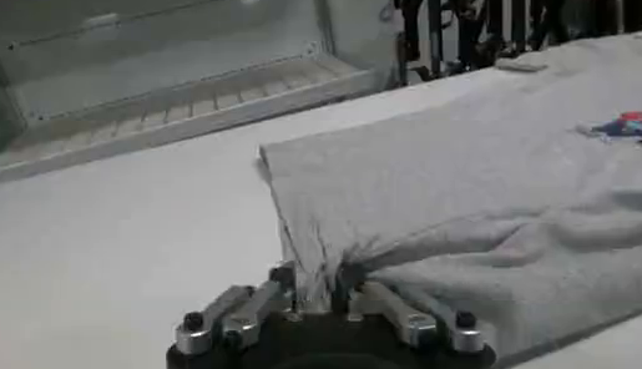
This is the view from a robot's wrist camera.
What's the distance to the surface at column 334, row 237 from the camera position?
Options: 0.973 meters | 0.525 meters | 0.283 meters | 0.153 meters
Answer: 0.283 meters
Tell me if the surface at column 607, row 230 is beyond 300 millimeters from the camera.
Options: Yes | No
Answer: No
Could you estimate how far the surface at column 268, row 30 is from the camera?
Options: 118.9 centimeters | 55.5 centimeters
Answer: 118.9 centimeters
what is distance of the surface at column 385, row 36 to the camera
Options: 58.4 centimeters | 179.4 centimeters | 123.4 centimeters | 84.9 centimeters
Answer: 84.9 centimeters
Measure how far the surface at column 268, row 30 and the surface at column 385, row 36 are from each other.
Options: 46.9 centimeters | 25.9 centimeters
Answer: 46.9 centimeters
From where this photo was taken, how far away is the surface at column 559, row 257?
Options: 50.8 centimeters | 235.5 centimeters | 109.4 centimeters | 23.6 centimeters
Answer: 23.6 centimeters
